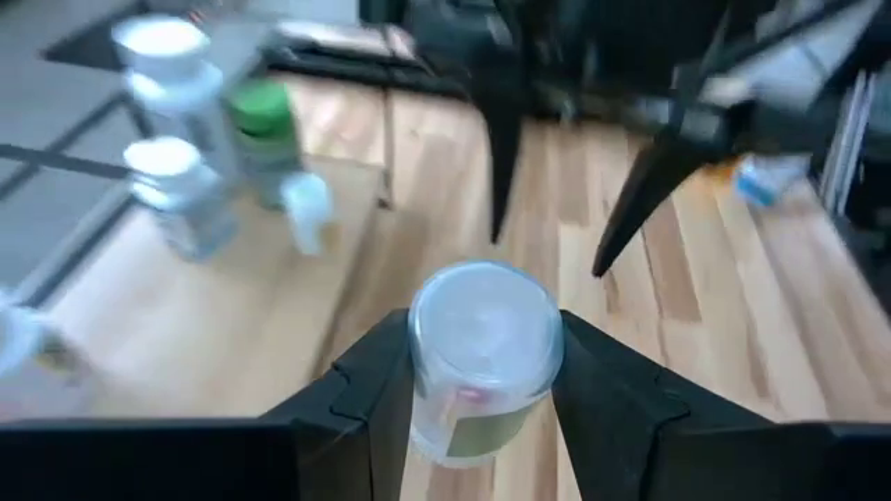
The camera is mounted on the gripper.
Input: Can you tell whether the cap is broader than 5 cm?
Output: No.
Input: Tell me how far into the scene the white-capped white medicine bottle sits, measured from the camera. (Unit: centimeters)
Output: 9.0
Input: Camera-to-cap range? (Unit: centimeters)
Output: 9.6
